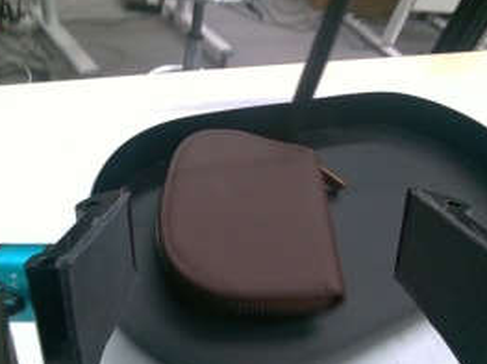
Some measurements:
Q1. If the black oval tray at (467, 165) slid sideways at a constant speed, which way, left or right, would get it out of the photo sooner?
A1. right

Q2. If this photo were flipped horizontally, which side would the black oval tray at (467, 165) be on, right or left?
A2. left

